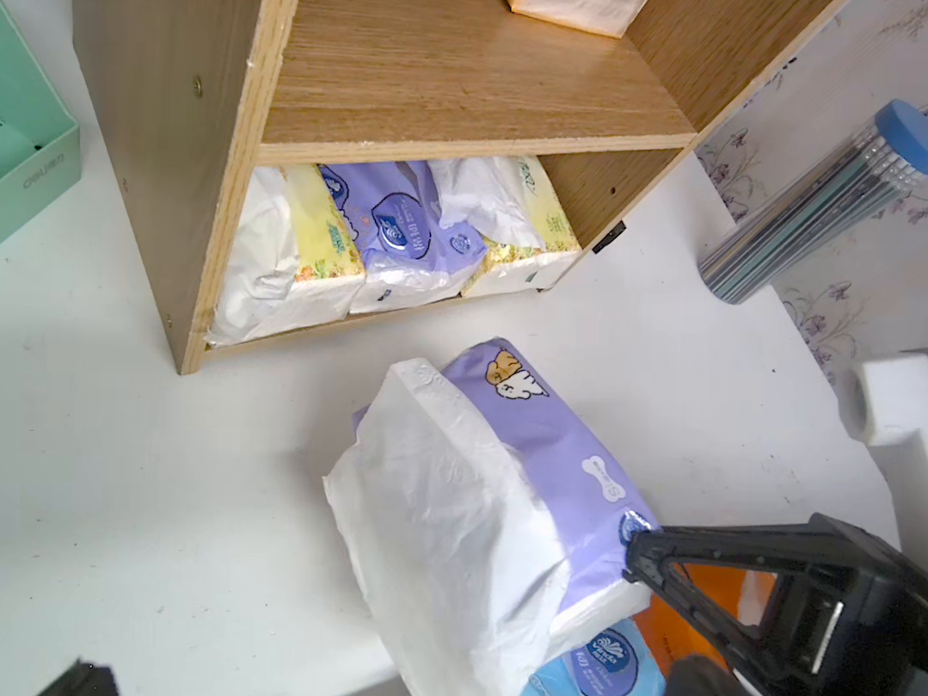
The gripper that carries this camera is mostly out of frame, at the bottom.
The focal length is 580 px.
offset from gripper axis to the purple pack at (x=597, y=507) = 3.6 inches right, 3.4 inches down.
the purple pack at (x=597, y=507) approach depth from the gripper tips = 5.6 inches.
